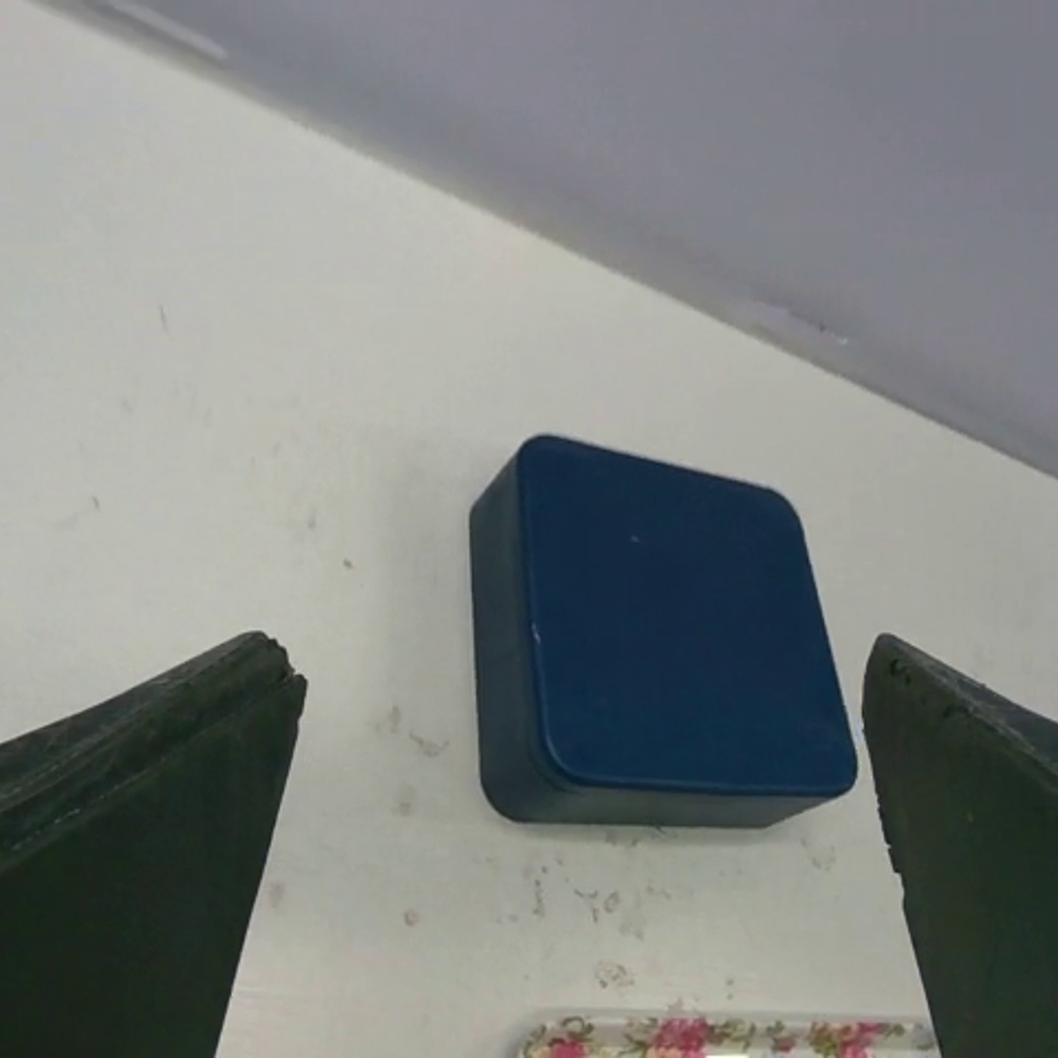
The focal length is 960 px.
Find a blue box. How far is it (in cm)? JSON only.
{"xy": [664, 717], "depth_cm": 44.2}
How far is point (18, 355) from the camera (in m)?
0.436
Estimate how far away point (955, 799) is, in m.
0.108
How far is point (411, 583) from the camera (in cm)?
48.3
